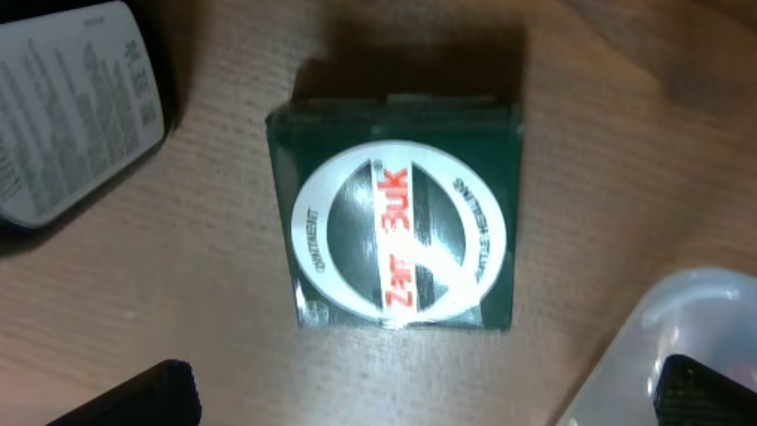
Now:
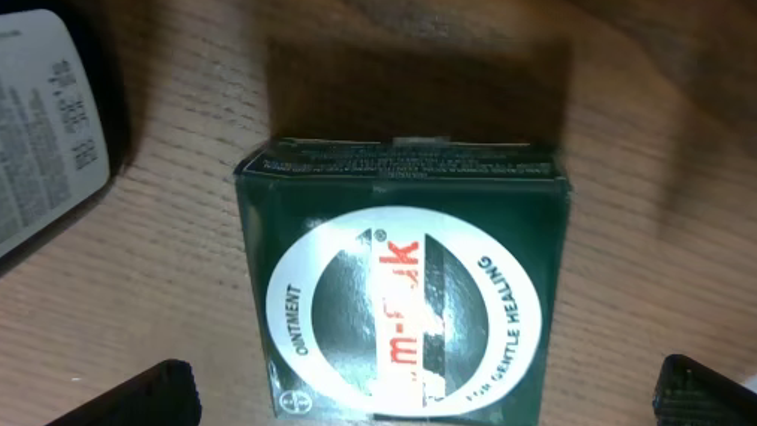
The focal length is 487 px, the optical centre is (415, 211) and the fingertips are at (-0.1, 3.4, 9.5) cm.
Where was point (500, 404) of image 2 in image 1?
[479, 306]
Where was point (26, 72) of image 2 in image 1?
[110, 48]
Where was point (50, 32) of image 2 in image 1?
[124, 18]
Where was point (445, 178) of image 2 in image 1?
[426, 119]
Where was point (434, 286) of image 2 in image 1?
[420, 205]
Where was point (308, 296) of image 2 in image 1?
[324, 218]
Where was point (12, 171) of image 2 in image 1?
[104, 124]
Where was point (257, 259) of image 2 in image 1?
[284, 188]
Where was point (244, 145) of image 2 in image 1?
[267, 107]
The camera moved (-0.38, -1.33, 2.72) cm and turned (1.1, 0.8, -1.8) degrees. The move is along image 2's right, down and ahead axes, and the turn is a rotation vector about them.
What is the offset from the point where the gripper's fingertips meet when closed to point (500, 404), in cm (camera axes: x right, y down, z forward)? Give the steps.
Same point in image 1: (479, 306)
Lens distortion: small
With the camera's turn undone = (479, 306) rotated by (-1.1, -0.8, 1.8) degrees = (469, 317)
Parallax in y = 317 - 404 = -87 px
Pixels from centre = 317 - 211 = 106 px
Depth = (focal length * move down - pixels from centre * move ahead) / parallax = (487 * (-1.33) - 106 * 2.72) / (-87) = (-647.71 - 288.32) / (-87) = -936.03 / (-87) = 10.8 cm
Right of the camera = (x - centre x) * depth / focal length = (500 - 415) * 10.8 / 487 = 1.9 cm
Down from the camera = (y - centre y) * depth / focal length = (404 - 211) * 10.8 / 487 = 4.3 cm
Offset = (right, down, depth) - fingertips = (1.9, 4.3, 10.8) - (-0.1, 3.4, 9.5) = (2.0, 0.9, 1.3) cm
Would the fingertips close on that exact spot? maybe
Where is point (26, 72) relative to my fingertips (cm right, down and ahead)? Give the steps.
Same point in image 1: (110, 48)
Lens distortion: small
With the camera's turn undone = (110, 48) rotated by (-1.1, -0.8, 1.8) degrees = (108, 47)
Parallax in x = 108 - 26 = 82 px
Pixels from centre = 108 - 415 = -307 px
Depth = (focal length * move right - pixels from centre * move ahead) / parallax = (487 * (-0.38) - (-307) * 2.72) / 82 = (-185.06 - (-835.04)) / 82 = 649.98 / 82 = 7.9 cm
Right of the camera = (x - centre x) * depth / focal length = (26 - 415) * 7.9 / 487 = -6.3 cm
Down from the camera = (y - centre y) * depth / focal length = (72 - 211) * 7.9 / 487 = -2.3 cm
Offset = (right, down, depth) - fingertips = (-6.3, -2.3, 7.9) - (-0.1, 3.4, 9.5) = (-6.2, -5.7, -1.6) cm
Would the fingertips close on that exact spot? no
